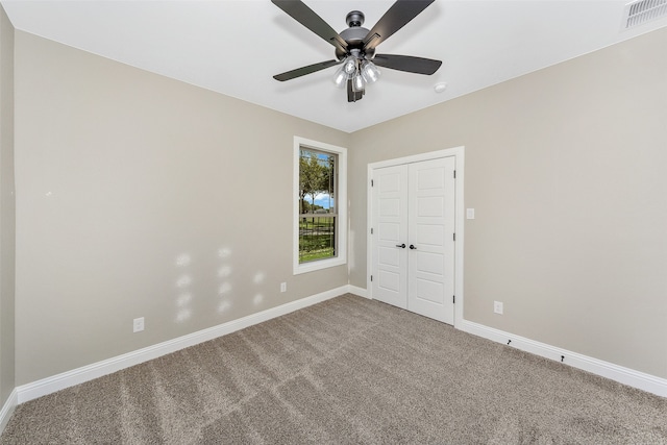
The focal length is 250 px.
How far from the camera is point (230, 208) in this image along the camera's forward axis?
9.51ft

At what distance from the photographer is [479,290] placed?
2791 mm

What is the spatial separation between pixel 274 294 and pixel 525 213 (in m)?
3.00

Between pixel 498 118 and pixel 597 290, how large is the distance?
182 centimetres

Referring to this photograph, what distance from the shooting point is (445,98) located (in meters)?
2.94

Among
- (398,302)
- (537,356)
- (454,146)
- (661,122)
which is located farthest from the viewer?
(398,302)

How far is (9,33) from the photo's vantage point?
173 centimetres

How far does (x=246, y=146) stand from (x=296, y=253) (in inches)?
61.2

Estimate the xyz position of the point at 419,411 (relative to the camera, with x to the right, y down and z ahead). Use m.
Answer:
(0.60, 1.32, 1.73)

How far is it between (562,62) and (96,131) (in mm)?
4123

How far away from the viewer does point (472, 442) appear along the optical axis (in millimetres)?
1498

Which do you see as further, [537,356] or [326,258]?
[326,258]

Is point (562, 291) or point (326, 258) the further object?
point (326, 258)

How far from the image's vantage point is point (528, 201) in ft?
8.07

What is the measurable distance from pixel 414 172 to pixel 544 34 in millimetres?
1717

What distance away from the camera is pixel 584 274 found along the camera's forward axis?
7.14ft

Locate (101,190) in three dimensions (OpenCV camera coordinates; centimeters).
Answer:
(-199, -28, 213)

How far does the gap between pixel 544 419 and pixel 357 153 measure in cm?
359

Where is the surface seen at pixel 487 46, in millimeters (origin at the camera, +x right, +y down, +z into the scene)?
(1263, -1448, 2043)

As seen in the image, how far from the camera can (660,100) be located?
73.4 inches

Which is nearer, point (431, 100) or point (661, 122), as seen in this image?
point (661, 122)

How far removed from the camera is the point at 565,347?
226 cm

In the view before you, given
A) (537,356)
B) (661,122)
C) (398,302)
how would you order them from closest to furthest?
(661,122)
(537,356)
(398,302)
